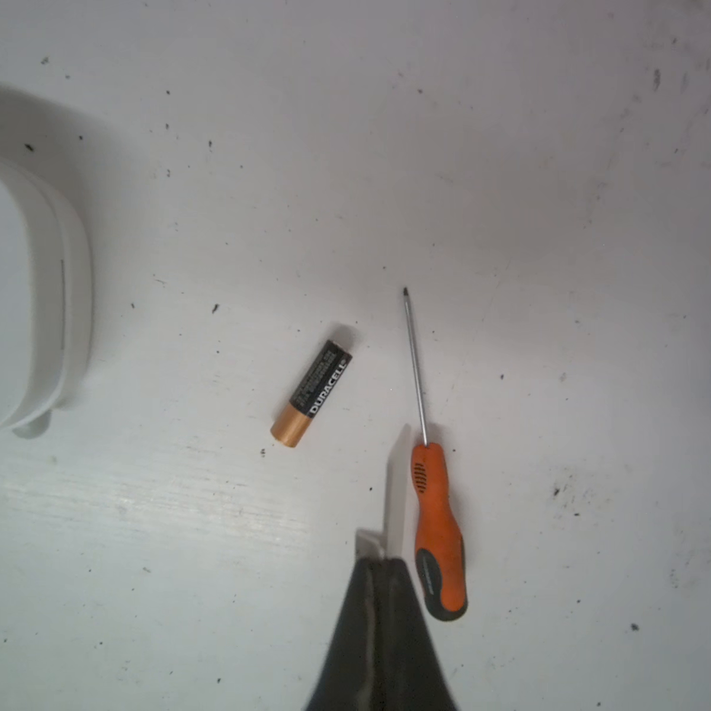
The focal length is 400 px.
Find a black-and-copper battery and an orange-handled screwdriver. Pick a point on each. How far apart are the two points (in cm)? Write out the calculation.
Black-and-copper battery: pixel (334, 359), depth: about 17.8 cm
Orange-handled screwdriver: pixel (441, 564), depth: about 19.1 cm
Gap in the image plane: about 10.5 cm
Depth gap = 19.1 - 17.8 = 1.3 cm
Total distance = sqrt(gap in the image plane^2 + depth gap^2) = sqrt(10.5^2 + 1.3^2) = 10.6 cm
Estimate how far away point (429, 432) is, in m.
0.211
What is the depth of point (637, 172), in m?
0.219
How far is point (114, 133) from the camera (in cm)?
16.0
